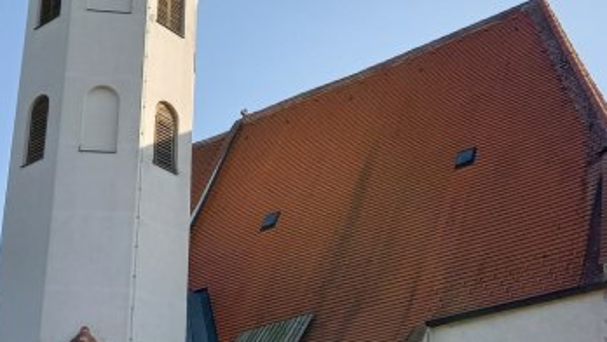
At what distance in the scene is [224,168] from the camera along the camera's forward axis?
65.6 feet

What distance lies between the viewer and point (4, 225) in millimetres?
16627

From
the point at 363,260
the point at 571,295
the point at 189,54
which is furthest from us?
the point at 189,54

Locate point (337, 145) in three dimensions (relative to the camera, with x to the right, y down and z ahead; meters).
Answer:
(0.59, -0.44, 18.00)

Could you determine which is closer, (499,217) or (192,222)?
(499,217)

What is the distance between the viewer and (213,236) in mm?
18325

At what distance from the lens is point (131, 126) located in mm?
16610

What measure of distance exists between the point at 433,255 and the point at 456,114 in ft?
9.89

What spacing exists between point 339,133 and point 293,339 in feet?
15.5

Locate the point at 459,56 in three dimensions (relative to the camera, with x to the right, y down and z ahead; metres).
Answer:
(2.63, -1.92, 17.54)

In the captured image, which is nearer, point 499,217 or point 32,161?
point 499,217

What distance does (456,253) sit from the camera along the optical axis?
14.1 meters

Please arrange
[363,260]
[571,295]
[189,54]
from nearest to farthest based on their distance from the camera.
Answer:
[571,295] → [363,260] → [189,54]

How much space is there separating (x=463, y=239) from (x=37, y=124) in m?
7.42

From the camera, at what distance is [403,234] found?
15.1 m

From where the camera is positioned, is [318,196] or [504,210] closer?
[504,210]

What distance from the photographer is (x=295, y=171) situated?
1821cm

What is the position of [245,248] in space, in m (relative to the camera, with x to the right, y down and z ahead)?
(-0.99, 1.31, 17.41)

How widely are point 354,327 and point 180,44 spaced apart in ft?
21.1

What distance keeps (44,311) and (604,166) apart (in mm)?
8252

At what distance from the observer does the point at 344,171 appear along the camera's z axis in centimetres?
1724

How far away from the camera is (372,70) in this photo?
1901cm

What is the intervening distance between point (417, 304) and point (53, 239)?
5.73m
